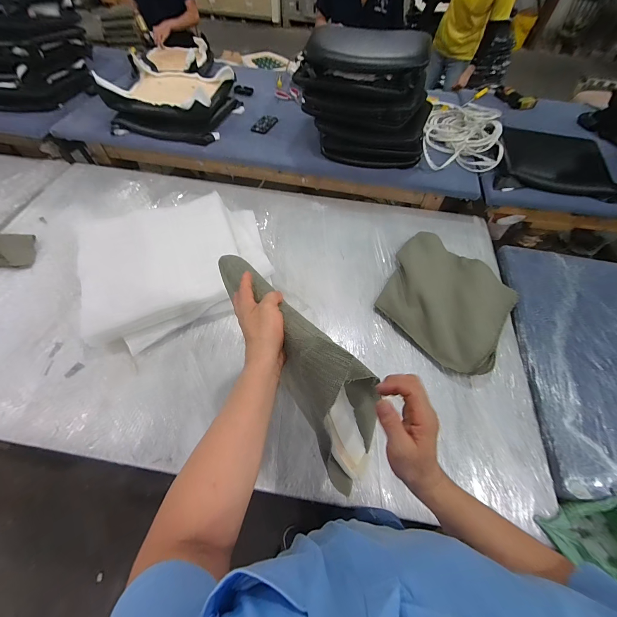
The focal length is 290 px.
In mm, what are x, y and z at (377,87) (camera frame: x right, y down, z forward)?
(242, -774, 1012)

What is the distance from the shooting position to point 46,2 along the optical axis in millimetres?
1275

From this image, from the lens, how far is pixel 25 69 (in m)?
1.288

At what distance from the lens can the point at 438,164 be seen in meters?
1.254

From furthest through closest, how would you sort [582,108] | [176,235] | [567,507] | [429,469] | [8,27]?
[582,108], [8,27], [176,235], [567,507], [429,469]

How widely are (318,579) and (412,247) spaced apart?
1.054 metres

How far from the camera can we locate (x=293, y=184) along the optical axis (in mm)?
1387

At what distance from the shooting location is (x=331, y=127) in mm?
1199

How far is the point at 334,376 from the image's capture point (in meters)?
0.366

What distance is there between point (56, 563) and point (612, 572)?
179.3 cm

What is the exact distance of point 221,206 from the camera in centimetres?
117.3

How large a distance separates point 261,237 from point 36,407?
35.04 inches

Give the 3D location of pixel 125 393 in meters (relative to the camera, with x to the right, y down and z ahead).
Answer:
(-0.542, 0.250, 0.857)

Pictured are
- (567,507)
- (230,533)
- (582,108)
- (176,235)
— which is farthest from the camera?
(582,108)

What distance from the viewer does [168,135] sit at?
1.328 m

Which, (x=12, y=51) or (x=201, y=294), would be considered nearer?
(x=201, y=294)

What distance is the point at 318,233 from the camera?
121.9 cm

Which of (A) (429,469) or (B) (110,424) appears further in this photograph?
(B) (110,424)

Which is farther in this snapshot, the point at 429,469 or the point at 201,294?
the point at 201,294

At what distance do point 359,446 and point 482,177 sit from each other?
1.270m

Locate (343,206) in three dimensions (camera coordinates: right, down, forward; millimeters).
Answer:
(163, -470, 1334)

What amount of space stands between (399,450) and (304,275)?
0.810m

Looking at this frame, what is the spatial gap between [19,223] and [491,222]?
6.651 feet
